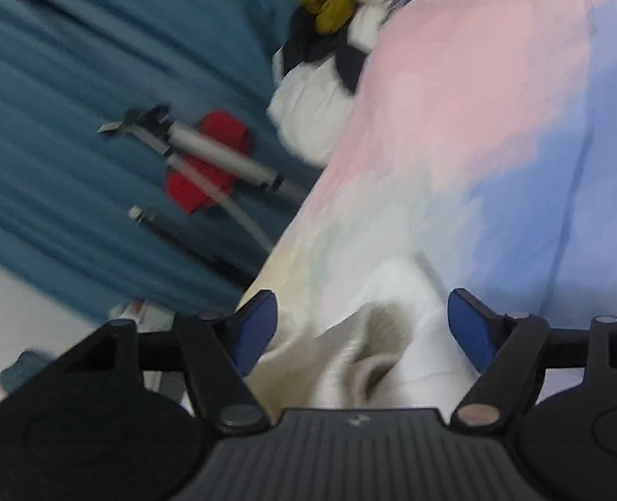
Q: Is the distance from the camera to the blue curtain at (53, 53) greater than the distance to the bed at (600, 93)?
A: yes
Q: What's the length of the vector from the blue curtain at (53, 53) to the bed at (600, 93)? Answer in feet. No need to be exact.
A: 6
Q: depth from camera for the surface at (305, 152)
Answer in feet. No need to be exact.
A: 3
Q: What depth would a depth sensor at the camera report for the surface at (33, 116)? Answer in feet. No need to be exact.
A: 5
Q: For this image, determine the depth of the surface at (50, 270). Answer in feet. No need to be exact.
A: 6
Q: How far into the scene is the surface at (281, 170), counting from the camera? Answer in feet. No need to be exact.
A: 5
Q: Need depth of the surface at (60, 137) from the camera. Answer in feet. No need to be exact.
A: 5
